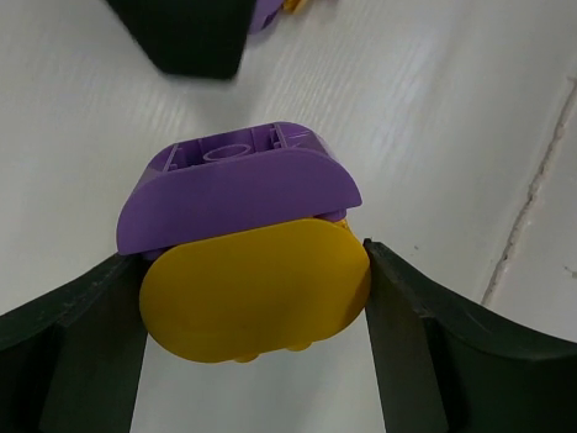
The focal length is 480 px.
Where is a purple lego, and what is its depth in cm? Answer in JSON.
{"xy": [266, 174], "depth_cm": 11.5}
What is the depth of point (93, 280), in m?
0.11
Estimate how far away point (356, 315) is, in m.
0.13
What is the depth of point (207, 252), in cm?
12.0
